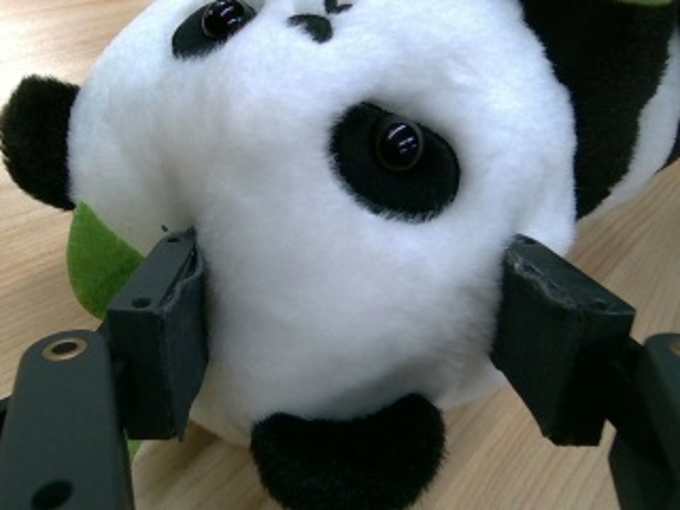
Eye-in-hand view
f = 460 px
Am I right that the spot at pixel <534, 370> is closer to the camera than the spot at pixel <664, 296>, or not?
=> yep
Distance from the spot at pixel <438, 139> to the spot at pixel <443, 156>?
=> 0.3 cm
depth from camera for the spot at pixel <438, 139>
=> 8.0 cm
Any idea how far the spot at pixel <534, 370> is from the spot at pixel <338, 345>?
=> 3.1 cm
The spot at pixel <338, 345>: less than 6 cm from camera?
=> nope
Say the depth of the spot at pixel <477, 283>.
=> 8.3 cm
